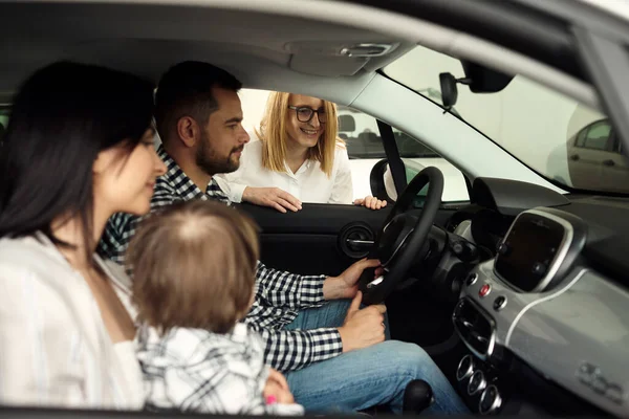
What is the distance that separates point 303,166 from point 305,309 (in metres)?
0.92

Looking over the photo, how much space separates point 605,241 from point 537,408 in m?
0.42

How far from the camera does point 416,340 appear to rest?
7.34ft

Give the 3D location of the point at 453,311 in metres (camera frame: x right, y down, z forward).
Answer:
(0.41, 0.30, 1.89)

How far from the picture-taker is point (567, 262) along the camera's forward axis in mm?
1475

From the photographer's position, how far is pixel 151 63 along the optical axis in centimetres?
182

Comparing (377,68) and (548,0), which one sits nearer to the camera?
(548,0)

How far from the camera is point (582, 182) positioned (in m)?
2.35

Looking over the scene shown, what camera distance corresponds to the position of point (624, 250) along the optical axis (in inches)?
56.8

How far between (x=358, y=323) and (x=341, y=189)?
1.24 meters

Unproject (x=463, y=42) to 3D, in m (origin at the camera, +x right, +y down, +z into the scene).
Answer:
(0.20, -0.22, 0.86)

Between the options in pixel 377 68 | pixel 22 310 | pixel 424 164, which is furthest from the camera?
pixel 424 164

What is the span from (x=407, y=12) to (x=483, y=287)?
1.01m

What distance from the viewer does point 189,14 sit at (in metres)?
1.40

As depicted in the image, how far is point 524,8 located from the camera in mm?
796

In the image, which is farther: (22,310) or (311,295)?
(311,295)

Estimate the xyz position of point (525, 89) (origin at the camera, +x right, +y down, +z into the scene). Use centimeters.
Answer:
(108, -61, 328)

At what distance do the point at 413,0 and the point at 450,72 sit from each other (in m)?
0.71

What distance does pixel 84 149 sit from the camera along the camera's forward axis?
1.07 meters

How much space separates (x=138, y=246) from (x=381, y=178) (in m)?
1.58

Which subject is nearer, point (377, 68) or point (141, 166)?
point (141, 166)

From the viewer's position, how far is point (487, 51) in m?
0.86

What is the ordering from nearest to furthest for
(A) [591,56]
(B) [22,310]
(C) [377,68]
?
1. (A) [591,56]
2. (B) [22,310]
3. (C) [377,68]
